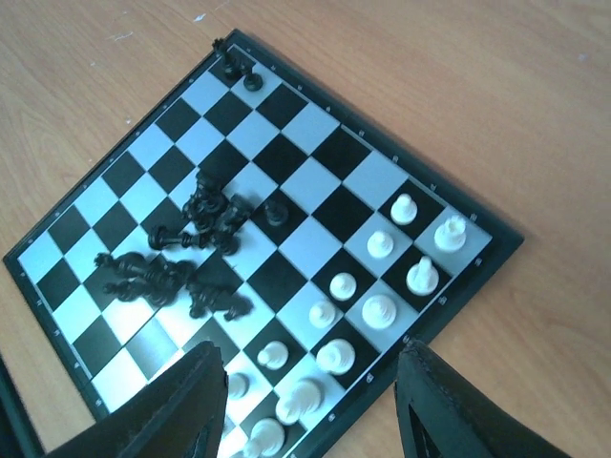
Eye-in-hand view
[request] Point 219,95: less than 20 centimeters from camera?
(A) Yes (B) No
[reply] B
[request] the depth at point 198,194?
(A) 89.5 centimeters (B) 26.4 centimeters (C) 59.5 centimeters (D) 39.6 centimeters
[reply] B
[request] What is the depth value of point 259,249?
(A) 25.8 centimeters (B) 12.4 centimeters
[reply] A
[request] in the picture how much farther away point 238,267 is than point 326,412
(A) 0.9 centimeters (B) 3.8 centimeters (C) 2.4 centimeters (D) 1.5 centimeters
[reply] B
[request] How far off is point 164,277 from whoever took this picture?
(A) 25.2 centimeters (B) 209.1 centimeters (C) 51.0 centimeters (D) 103.3 centimeters
[reply] A
[request] Looking at this photo, what's the depth of point 296,198?
(A) 26.2 centimeters (B) 49.0 centimeters
[reply] A
